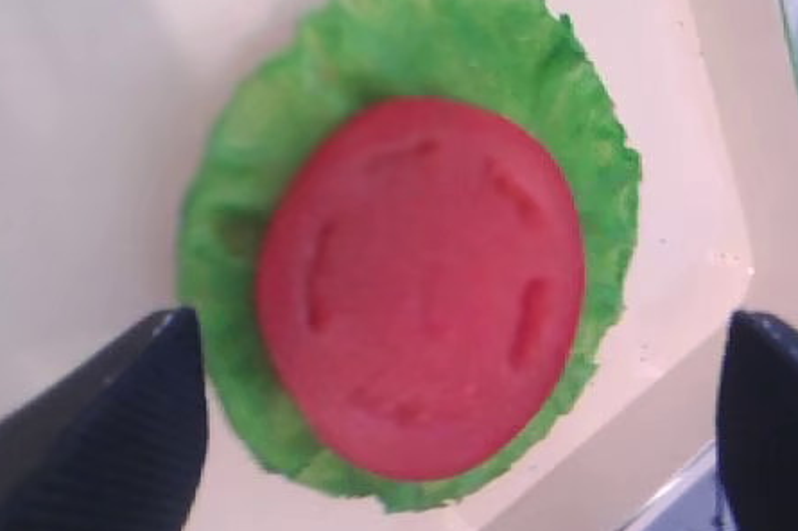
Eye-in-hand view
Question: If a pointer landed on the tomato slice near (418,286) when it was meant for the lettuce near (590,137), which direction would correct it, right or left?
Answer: Right

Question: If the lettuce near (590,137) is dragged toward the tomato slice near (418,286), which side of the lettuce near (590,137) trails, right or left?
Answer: Right

